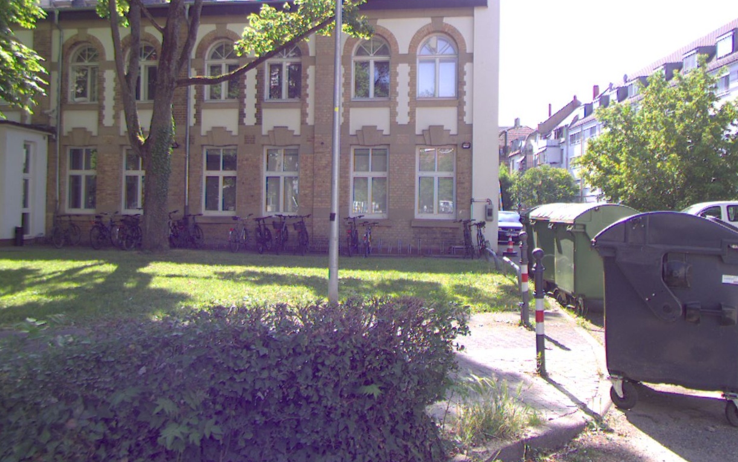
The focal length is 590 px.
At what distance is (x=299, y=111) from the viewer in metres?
19.0

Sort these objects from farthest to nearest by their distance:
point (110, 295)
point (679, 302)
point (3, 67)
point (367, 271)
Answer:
point (3, 67), point (367, 271), point (110, 295), point (679, 302)

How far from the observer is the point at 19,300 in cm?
702

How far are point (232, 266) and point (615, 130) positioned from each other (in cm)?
2740

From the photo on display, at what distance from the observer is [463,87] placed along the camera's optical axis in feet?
60.5

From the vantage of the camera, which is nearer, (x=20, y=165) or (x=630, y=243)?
(x=630, y=243)

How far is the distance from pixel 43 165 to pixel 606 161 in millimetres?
26699

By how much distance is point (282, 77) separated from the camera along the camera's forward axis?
63.7ft

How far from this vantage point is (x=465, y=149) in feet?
60.8

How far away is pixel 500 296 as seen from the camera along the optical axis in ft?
27.6

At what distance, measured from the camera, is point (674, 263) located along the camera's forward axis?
4256 millimetres

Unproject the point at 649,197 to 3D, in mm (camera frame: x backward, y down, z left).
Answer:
(-29918, -1635, -13865)

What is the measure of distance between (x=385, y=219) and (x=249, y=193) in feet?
14.8

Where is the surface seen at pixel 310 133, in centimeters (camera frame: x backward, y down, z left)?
(-1901, -303, 192)

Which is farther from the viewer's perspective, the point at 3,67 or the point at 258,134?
the point at 258,134

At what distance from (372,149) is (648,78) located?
765 inches

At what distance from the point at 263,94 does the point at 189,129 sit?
2700mm

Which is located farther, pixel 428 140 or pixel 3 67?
pixel 428 140

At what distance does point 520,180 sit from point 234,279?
7417 cm

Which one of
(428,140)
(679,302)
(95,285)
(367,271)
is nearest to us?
(679,302)

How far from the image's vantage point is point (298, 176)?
19081mm

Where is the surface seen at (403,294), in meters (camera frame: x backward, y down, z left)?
(-8.18, 0.83, -0.46)

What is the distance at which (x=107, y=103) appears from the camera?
64.6 ft
